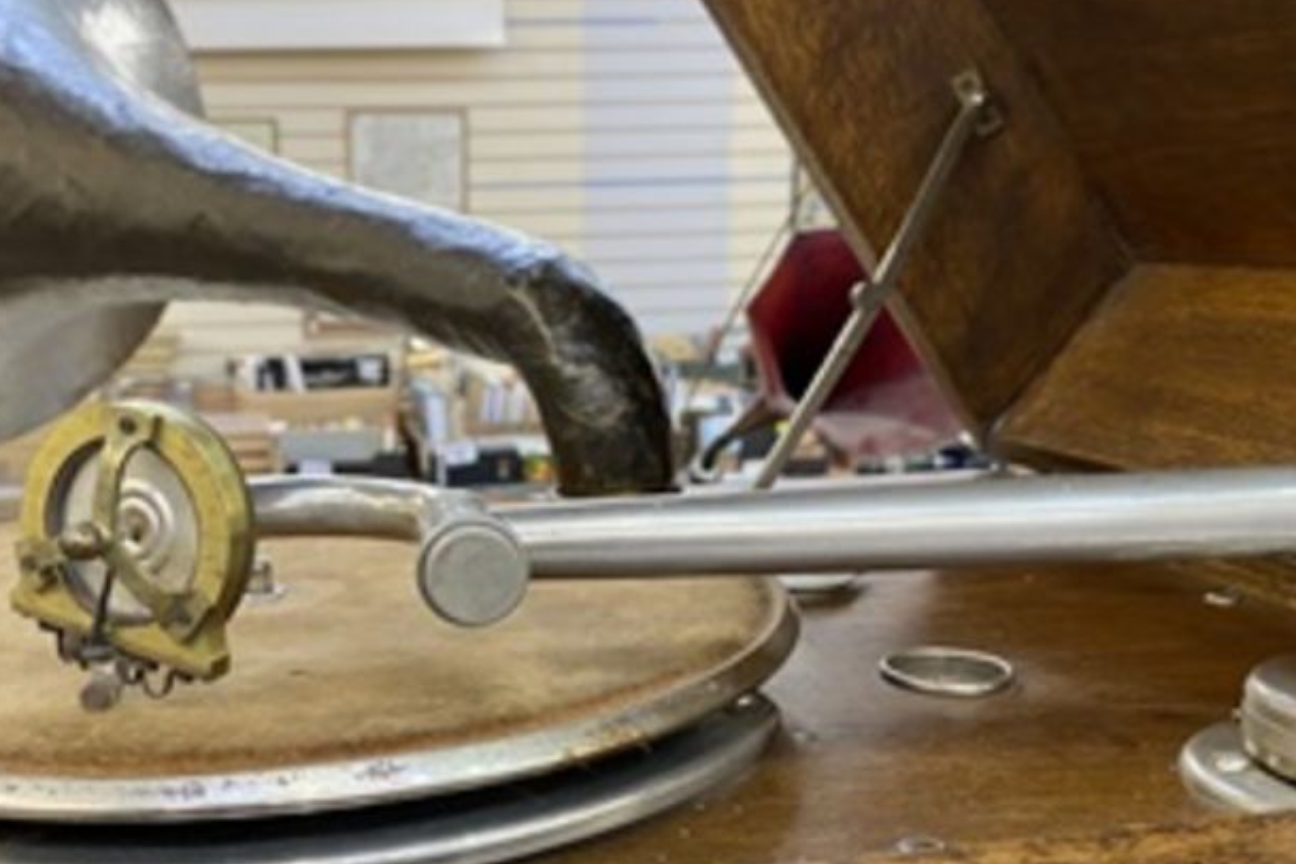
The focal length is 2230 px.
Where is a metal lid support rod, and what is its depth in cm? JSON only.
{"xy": [875, 288], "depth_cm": 81.0}
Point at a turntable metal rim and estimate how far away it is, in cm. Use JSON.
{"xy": [175, 856], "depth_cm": 55.5}
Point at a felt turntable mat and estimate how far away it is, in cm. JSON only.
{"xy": [230, 739], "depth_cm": 57.8}
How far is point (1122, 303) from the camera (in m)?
0.86
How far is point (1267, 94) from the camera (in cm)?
72.7
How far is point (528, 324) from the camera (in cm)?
68.5
